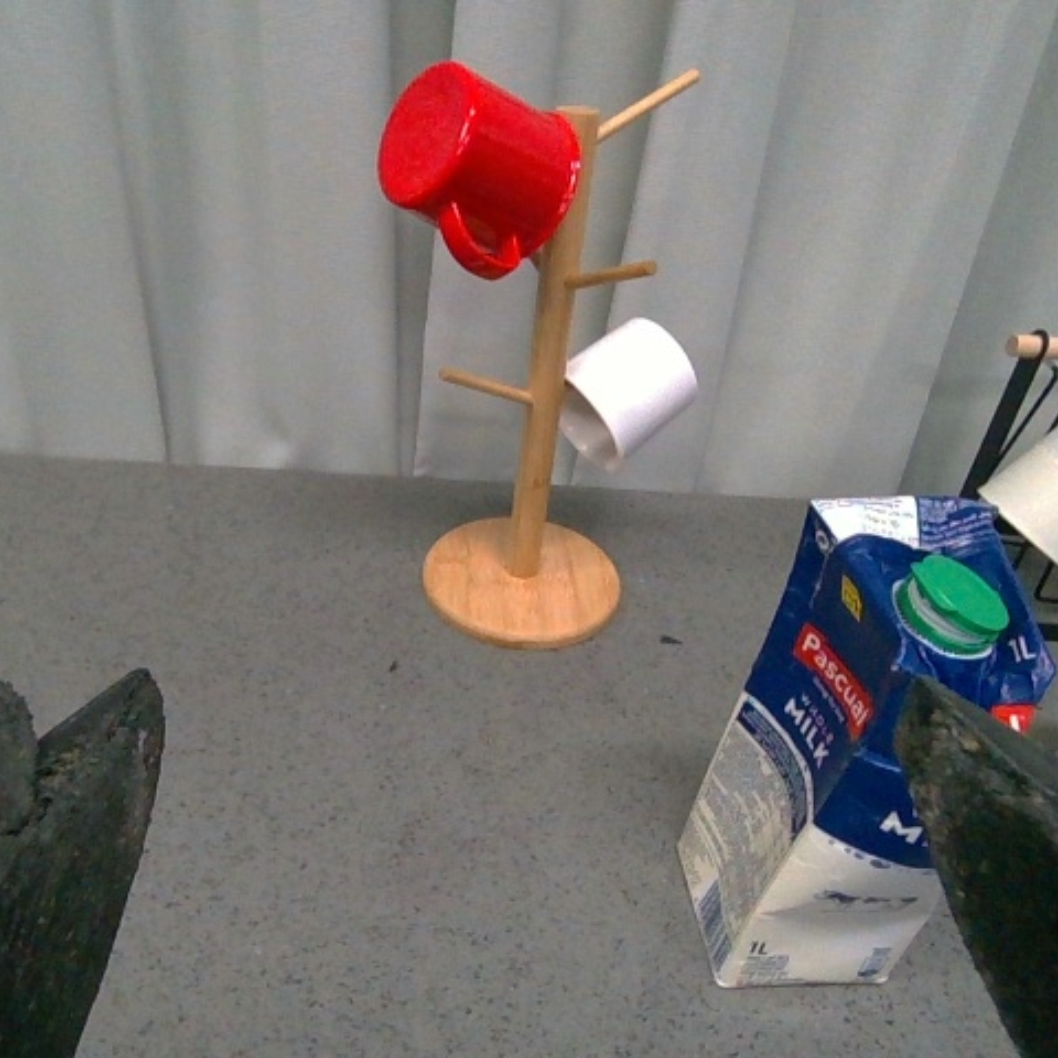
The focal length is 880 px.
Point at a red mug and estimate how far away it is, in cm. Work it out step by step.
Location: (477, 162)
Endpoints: (385, 126), (563, 218)
Size in the image = √((563 − 385)² + (218 − 126)²) = 200 px
Physical size ≈ 9.3 cm
Depth = focal length × physical size / size in the image = 880 × 9.3 / 200 = 40.9 cm
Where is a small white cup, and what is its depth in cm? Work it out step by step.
Location: (631, 391)
Endpoints: (586, 346), (656, 433)
Size in the image = √((656 − 586)² + (433 − 346)²) = 112 px
Physical size ≈ 6.5 cm
Depth = focal length × physical size / size in the image = 880 × 6.5 / 112 = 51.1 cm
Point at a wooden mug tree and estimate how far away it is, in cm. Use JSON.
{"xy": [532, 441], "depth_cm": 51.5}
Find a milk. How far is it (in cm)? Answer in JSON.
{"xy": [851, 761], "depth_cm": 28.0}
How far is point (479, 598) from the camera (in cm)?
55.3
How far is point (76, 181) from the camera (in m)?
0.578
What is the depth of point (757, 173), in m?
0.561
